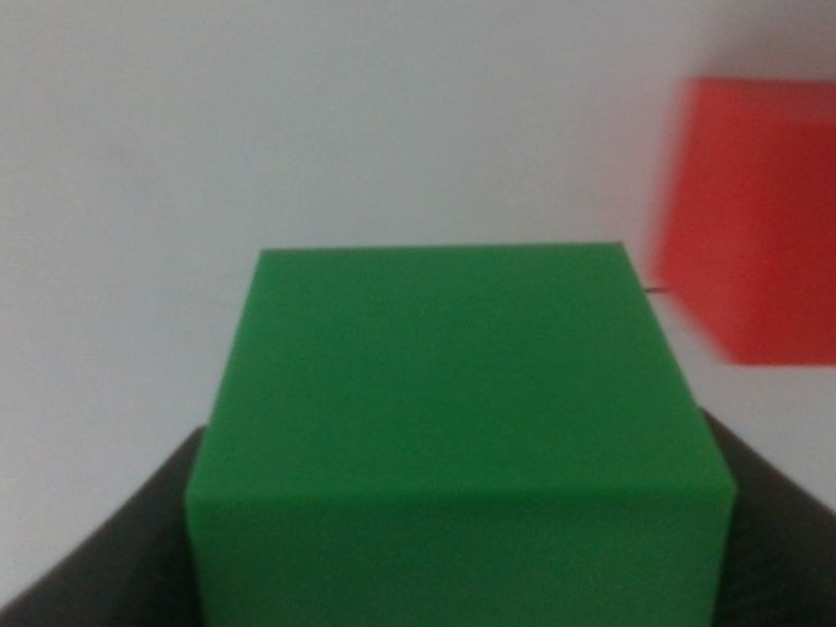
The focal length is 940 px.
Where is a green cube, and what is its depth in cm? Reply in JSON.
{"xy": [460, 423], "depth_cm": 10.2}
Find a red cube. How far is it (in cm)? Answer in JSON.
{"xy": [832, 220], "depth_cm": 17.1}
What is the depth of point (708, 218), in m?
0.197
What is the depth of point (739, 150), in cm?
18.4
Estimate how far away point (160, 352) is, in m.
0.219
